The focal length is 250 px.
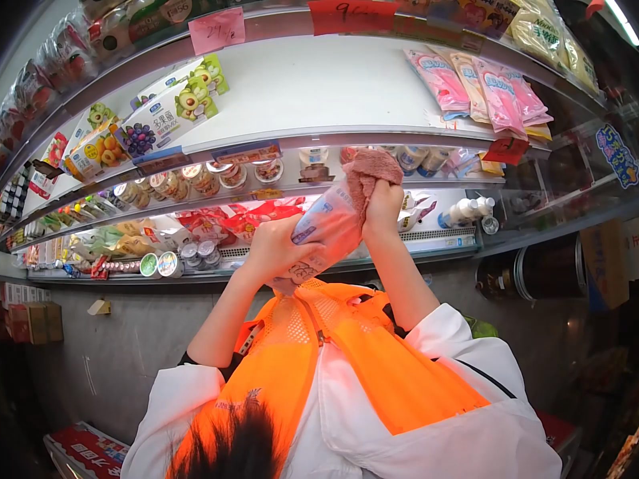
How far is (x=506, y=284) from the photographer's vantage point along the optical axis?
1.07m

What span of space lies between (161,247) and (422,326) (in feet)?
3.42

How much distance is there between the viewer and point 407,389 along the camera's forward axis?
0.20 m

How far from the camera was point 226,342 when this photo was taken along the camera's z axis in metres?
0.32

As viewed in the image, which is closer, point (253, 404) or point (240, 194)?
point (253, 404)

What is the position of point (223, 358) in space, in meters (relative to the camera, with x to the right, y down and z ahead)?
(-0.144, 0.175, 0.313)

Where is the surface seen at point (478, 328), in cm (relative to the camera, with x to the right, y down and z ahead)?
(80.8, 46.2, 100.5)

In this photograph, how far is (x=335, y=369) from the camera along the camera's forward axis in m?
0.24

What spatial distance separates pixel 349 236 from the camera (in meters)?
0.37

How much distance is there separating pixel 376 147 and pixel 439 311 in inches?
18.71

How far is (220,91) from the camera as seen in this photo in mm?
509

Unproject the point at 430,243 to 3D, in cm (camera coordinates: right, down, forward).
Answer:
(50.7, 1.7, 104.2)

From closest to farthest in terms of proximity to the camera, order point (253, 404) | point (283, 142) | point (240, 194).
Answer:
point (253, 404) → point (283, 142) → point (240, 194)

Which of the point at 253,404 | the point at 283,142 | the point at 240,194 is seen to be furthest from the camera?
the point at 240,194

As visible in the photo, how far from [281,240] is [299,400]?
20.7 centimetres

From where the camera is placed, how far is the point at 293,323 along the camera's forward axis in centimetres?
36.8

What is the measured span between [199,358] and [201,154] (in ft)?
1.42

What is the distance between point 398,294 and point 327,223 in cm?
14.7

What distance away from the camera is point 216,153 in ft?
1.61

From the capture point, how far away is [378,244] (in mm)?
338

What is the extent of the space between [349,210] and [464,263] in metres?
1.37

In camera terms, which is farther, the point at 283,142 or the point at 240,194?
the point at 240,194
